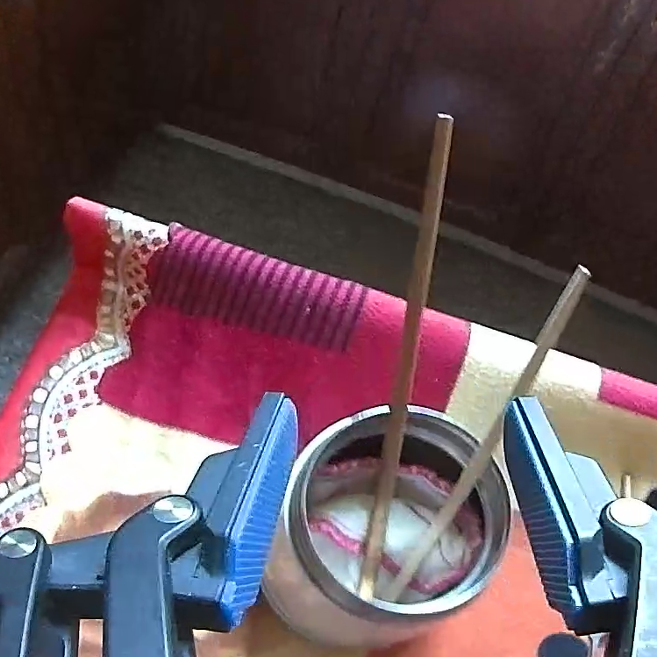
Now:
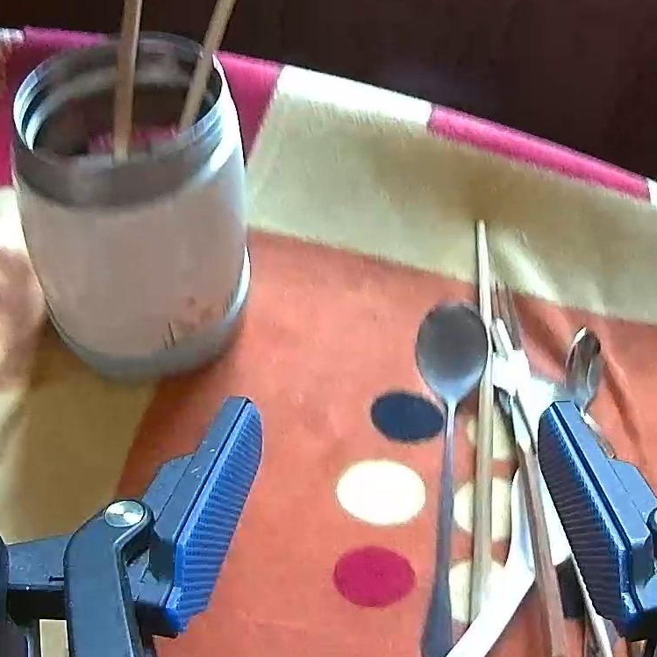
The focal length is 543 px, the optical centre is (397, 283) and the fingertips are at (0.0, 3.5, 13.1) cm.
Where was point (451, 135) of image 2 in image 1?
[618, 403]
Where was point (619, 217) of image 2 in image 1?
out of view
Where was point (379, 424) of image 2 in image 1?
out of view
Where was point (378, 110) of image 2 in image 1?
[557, 379]
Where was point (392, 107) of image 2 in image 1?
[569, 375]
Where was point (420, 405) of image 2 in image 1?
[573, 643]
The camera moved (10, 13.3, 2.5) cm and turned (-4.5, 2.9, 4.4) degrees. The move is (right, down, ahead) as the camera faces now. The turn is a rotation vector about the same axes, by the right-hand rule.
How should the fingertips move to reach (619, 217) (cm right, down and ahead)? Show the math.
Same point in image 1: out of view, so can't triangulate
Estimated depth: about 33.7 cm
Right of the camera: about 14.7 cm
Down from the camera: about -4.4 cm
From the fingertips = (right, down, depth) - fingertips = (14.7, -4.4, 33.7) - (0.0, 3.5, 13.1) = (14.7, -7.9, 20.6) cm
Would the fingertips close on that exact spot? no
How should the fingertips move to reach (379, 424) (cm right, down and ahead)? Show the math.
Same point in image 1: out of view, so can't triangulate
Estimated depth: about 25.9 cm
Right of the camera: about -0.9 cm
Down from the camera: about 6.9 cm
From the fingertips = (right, down, depth) - fingertips = (-0.9, 6.9, 25.9) - (0.0, 3.5, 13.1) = (-0.9, 3.4, 12.8) cm
Would the fingertips close on that exact spot? no
